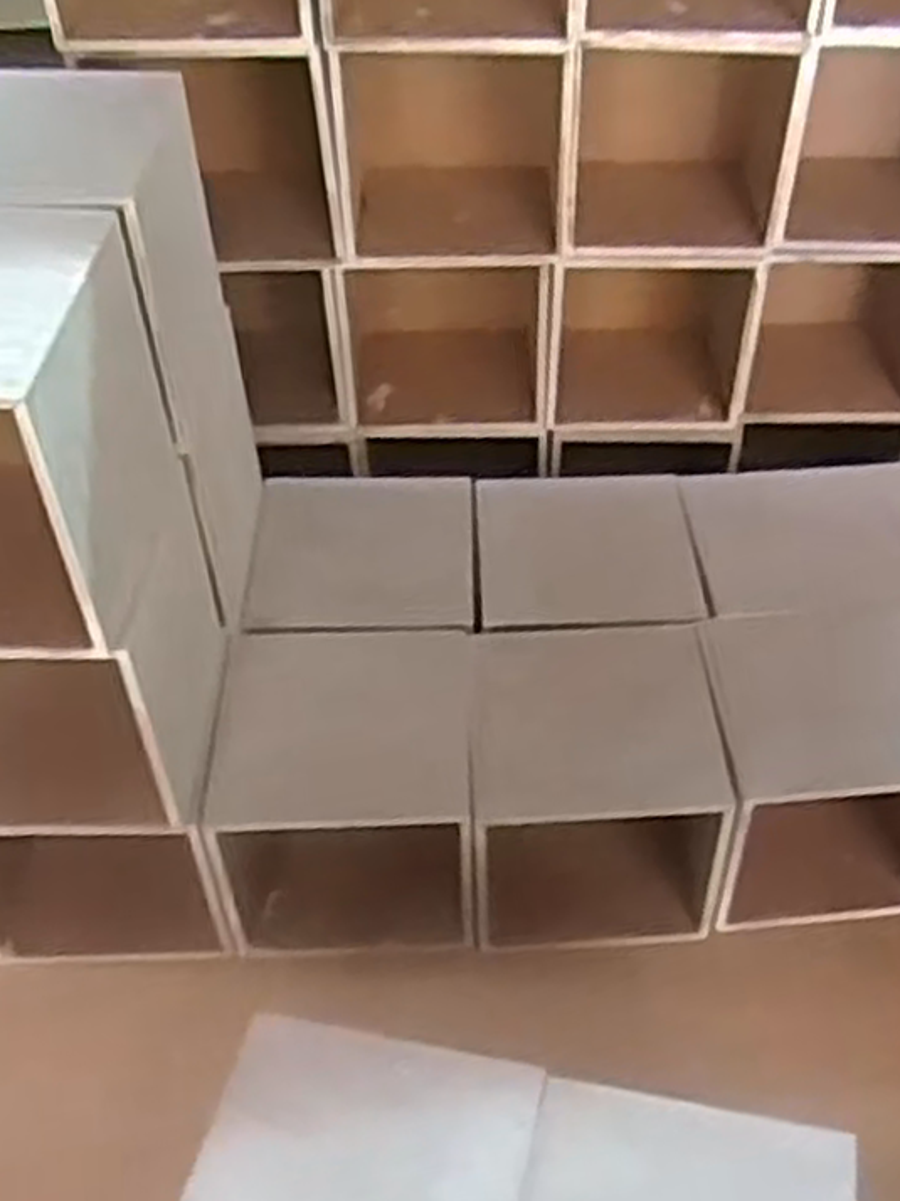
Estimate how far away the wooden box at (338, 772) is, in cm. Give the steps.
Edge pixels: (338, 633), (338, 949)
True span: about 15.2 cm
Span in the image = 949 - 633 = 316 px
Focal length: about 1240 px
Depth = focal length * true span / span in the image = 1240 * 15.2 / 316 = 59.6 cm
